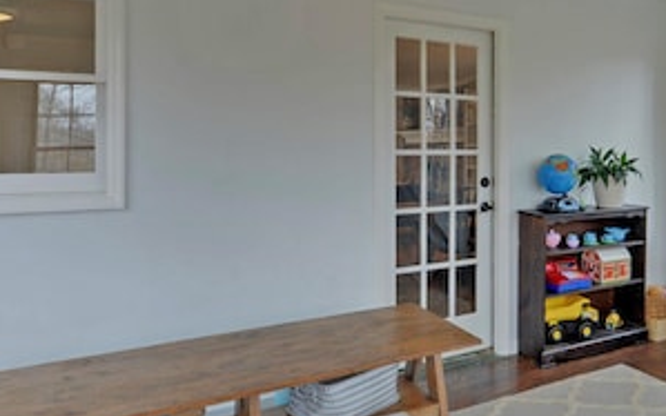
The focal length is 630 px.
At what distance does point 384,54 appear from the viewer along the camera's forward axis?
356cm

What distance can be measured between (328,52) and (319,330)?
4.95 feet

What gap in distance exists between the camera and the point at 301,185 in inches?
132

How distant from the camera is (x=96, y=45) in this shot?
9.95 feet

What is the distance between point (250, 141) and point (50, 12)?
95cm

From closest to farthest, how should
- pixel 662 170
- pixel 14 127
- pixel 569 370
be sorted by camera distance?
pixel 14 127, pixel 569 370, pixel 662 170

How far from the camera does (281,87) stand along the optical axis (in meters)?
3.30

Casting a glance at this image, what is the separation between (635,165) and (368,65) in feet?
7.11

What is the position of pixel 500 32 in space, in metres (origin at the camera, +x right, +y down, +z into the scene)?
(1.05, -1.09, 3.85)

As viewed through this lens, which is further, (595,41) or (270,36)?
(595,41)

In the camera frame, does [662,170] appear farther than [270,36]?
Yes

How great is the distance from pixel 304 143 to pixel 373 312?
990 mm

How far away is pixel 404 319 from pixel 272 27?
158 cm

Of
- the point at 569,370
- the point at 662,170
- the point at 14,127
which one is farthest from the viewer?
the point at 662,170

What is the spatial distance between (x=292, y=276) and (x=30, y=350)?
1.15m

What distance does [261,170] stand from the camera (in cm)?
327

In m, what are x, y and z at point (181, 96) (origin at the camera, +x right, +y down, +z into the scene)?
(-0.65, -0.50, 3.12)

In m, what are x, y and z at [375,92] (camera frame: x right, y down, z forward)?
(0.25, -0.63, 3.51)

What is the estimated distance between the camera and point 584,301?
392cm

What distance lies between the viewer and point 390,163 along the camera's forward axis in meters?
3.57

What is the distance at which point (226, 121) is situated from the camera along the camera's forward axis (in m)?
3.20

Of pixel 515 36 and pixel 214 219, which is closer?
pixel 214 219

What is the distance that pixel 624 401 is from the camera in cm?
299
